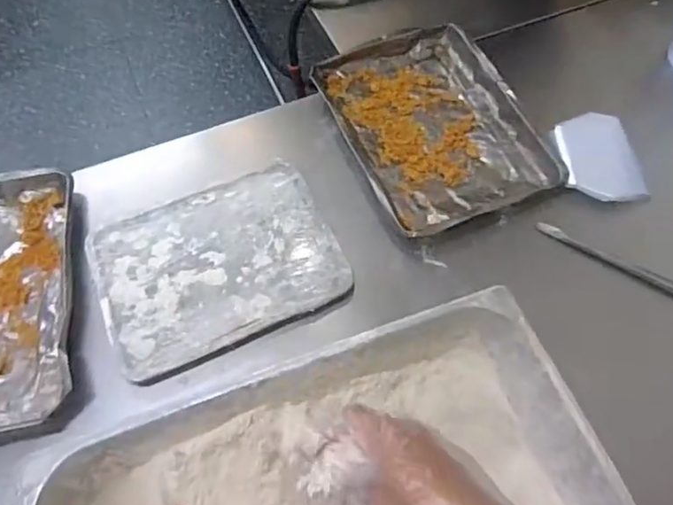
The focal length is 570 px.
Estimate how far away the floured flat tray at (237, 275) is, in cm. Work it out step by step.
Endpoints: (103, 319), (325, 222)
Physical size ~ 33.5 cm
Size in pixels = sqrt((325 - 103)**2 + (319 - 222)**2) = 242 px
Distance from the camera = focal length * physical size / size in pixels = 570 * 33.5 / 242 = 78.9 cm
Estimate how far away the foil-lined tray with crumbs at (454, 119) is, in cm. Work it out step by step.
Endpoints: (389, 36), (485, 216)
Physical size ~ 33.1 cm
Size in pixels = sqrt((485 - 389)**2 + (216 - 36)**2) = 204 px
Distance from the camera = focal length * physical size / size in pixels = 570 * 33.1 / 204 = 92.5 cm
